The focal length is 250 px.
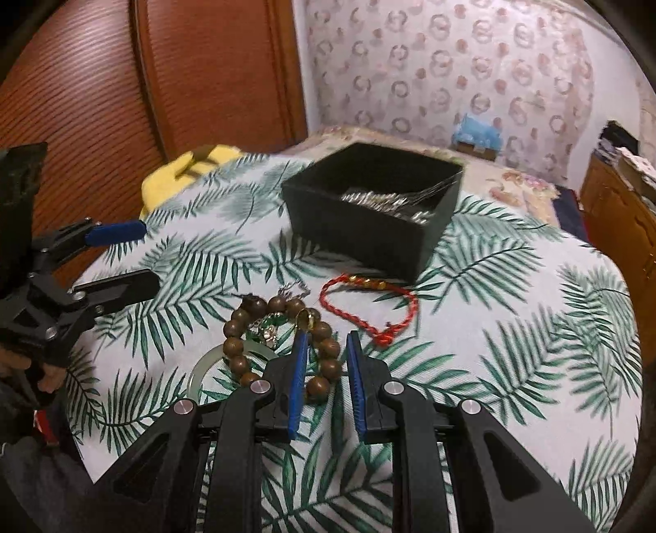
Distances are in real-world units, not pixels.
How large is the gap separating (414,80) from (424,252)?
200.5 centimetres

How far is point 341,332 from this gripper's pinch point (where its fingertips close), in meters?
0.037

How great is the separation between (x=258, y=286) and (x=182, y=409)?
14.4 centimetres

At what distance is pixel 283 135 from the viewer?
1.205m

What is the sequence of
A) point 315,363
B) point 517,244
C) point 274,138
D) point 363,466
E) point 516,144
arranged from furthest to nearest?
point 516,144 > point 274,138 > point 517,244 > point 315,363 > point 363,466

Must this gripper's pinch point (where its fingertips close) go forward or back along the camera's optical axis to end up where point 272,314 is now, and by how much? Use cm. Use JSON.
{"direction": "forward", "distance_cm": 4.6}

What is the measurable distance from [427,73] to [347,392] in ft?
6.862

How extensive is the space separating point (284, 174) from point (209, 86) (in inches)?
32.24

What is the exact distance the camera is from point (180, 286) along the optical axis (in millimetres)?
212

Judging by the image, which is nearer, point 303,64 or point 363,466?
point 363,466

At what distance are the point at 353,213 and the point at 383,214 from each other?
0.082 ft

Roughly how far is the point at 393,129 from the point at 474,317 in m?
2.096

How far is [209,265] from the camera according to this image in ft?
0.742

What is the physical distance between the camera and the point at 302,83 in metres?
1.769

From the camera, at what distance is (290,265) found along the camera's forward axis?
21.4 cm

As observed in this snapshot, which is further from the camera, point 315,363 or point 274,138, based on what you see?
point 274,138

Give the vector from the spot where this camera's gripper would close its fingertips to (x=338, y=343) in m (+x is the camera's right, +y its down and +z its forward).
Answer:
(0.006, 0.004, 0.021)

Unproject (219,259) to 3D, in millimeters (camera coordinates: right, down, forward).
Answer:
(-105, -17, 231)

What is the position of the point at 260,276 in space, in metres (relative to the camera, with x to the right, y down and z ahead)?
(-0.056, 0.000, 0.208)

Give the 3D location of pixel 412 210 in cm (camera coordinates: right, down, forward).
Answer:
(8.9, -6.9, 24.7)

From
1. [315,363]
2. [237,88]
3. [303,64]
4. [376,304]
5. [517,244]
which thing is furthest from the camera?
[303,64]

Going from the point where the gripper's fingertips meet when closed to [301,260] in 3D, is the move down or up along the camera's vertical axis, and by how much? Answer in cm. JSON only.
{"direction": "up", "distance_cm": 5.0}

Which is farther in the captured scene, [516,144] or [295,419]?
[516,144]

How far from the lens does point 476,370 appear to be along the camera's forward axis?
133mm

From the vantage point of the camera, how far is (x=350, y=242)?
198 millimetres

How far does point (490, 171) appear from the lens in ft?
3.073

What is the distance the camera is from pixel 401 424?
62 mm
